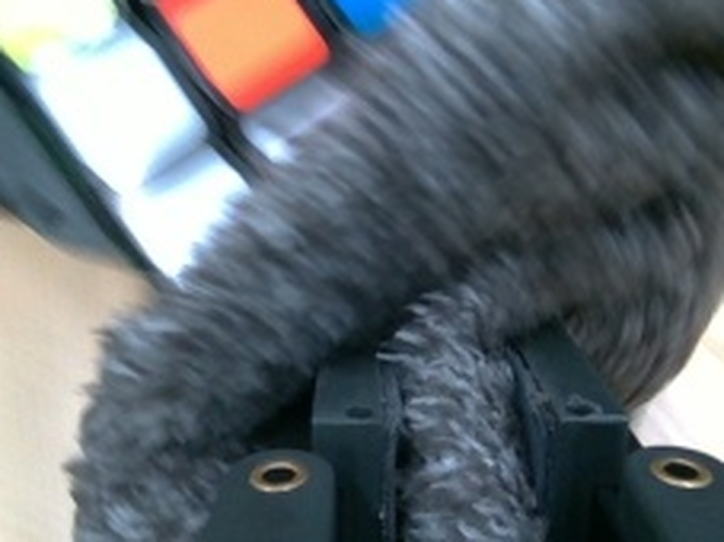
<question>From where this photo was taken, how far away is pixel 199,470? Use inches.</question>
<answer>3.4 inches.</answer>
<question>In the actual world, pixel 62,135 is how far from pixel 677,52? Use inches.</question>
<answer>3.1 inches.</answer>
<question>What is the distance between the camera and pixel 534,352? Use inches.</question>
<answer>3.4 inches.</answer>
